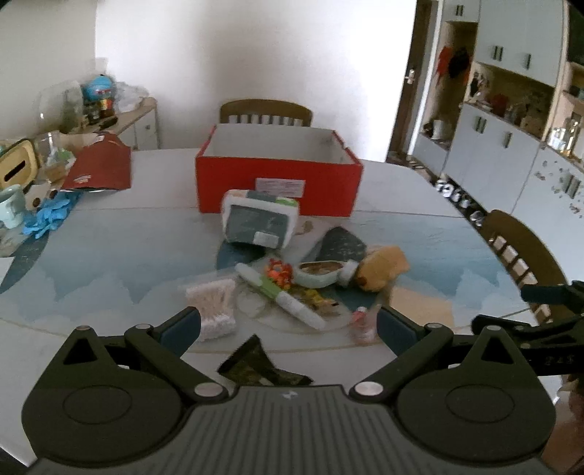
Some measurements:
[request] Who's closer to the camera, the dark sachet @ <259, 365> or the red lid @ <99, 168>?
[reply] The dark sachet.
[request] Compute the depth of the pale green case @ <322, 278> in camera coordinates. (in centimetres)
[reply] 33.4 centimetres.
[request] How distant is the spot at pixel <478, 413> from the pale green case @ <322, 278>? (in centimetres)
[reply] 29.3 centimetres.
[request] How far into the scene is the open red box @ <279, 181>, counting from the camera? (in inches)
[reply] 17.5 inches.
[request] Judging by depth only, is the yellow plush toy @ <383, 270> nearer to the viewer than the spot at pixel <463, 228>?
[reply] Yes.
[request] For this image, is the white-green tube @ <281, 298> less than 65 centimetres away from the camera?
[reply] Yes.
